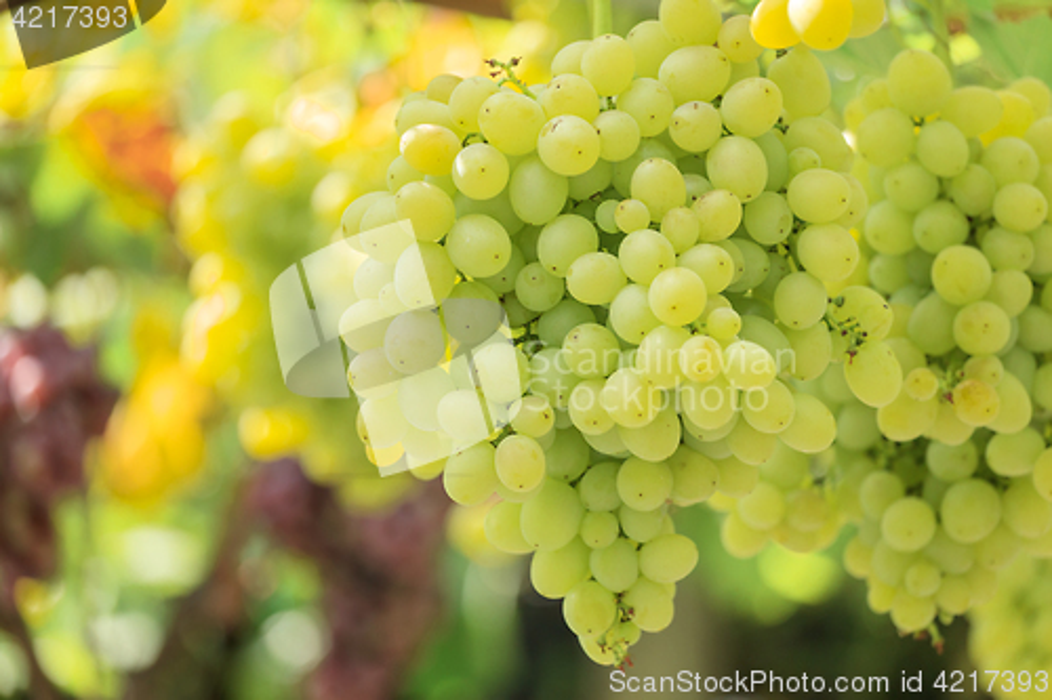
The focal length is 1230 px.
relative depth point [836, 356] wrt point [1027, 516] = -6.6 centimetres
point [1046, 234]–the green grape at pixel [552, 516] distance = 19.2 centimetres
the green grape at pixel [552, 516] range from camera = 35.2 centimetres
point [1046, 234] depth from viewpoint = 40.4 centimetres
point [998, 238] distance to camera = 40.3 centimetres
